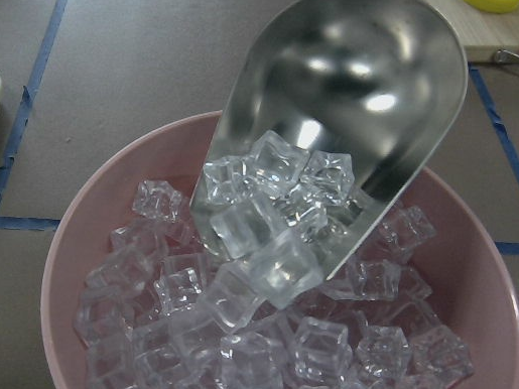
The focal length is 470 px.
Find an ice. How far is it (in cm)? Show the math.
Location: (276, 162)
Edges: (250, 151), (297, 179)
Size in the image = sqrt((297 - 250)^2 + (179 - 151)^2) = 55 px
Physical size: about 2.4 cm
Depth = focal length * physical size / size in the image = 470 * 2.4 / 55 = 20.5 cm
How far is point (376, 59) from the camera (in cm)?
20.1
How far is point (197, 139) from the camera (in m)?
0.258
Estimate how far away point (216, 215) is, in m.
0.197
